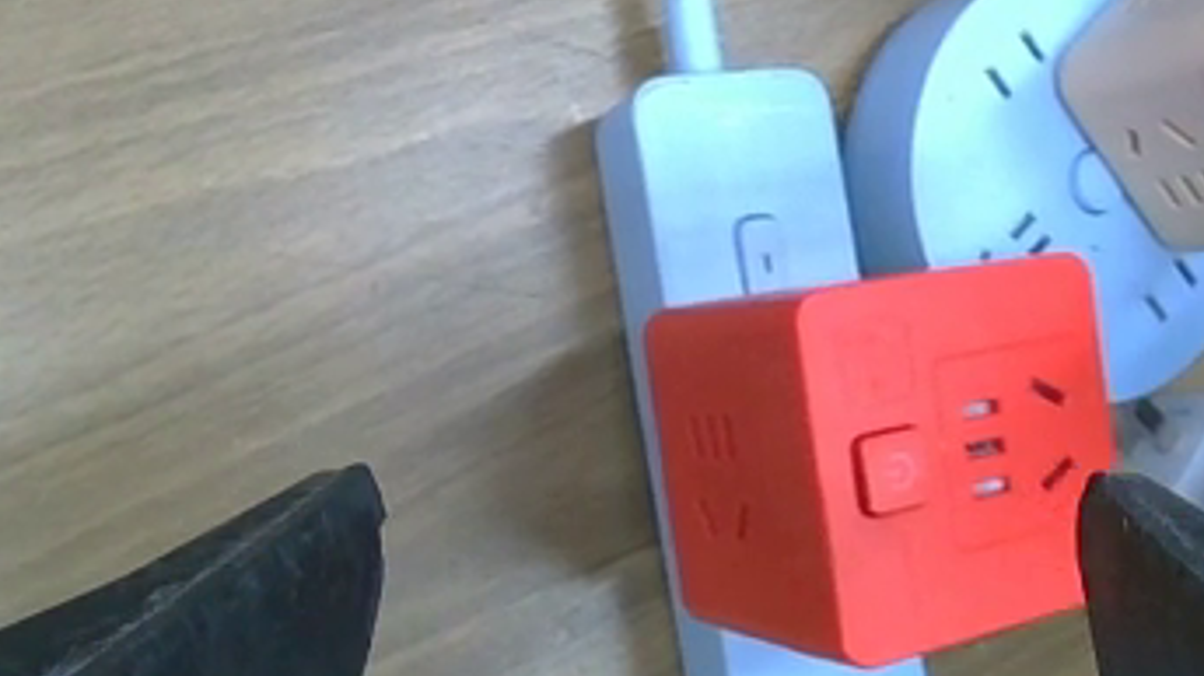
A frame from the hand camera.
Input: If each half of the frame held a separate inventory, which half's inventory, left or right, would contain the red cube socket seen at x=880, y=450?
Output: right
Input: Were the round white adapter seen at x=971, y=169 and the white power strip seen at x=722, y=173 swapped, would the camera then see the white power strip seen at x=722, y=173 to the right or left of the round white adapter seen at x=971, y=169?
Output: right
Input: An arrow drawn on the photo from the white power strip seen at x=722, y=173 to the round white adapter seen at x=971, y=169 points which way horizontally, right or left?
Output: right
